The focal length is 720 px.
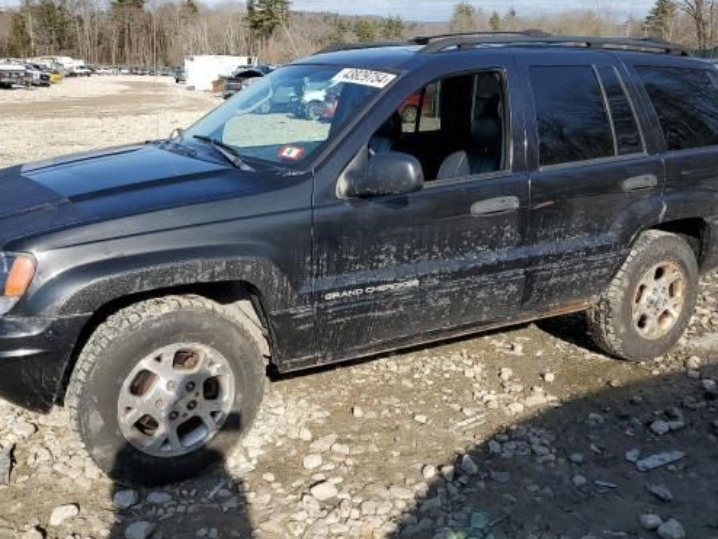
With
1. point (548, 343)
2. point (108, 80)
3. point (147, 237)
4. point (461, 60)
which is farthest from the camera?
point (108, 80)

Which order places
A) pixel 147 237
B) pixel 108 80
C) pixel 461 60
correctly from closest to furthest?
1. pixel 147 237
2. pixel 461 60
3. pixel 108 80

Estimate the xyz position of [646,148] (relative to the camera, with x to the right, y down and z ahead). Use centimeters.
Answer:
(172, -72, 436)

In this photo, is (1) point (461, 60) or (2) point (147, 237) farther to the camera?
(1) point (461, 60)

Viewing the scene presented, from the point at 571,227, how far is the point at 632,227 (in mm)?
506

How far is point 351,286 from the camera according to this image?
3.50 m

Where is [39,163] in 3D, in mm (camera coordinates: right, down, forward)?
(-1794, -597, 3968)

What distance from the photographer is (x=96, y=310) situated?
2.96 metres

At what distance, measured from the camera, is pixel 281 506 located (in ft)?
10.5

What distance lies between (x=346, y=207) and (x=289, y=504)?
54.4 inches

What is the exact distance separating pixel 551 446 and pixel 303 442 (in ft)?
4.19

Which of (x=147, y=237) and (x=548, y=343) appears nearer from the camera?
(x=147, y=237)

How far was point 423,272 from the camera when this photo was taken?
369 centimetres

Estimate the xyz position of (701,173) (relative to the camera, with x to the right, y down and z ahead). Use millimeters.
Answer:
(2137, -600, 4562)

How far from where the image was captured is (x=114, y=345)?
3013 millimetres

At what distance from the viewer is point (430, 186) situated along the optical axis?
366 centimetres

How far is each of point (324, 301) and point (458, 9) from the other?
72.0 meters

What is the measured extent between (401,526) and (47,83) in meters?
58.9

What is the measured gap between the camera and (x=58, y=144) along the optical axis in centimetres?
1644

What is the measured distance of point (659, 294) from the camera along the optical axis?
15.4ft

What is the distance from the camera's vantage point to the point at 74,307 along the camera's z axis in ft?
9.48

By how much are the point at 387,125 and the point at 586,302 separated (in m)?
1.76

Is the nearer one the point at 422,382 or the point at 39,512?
the point at 39,512
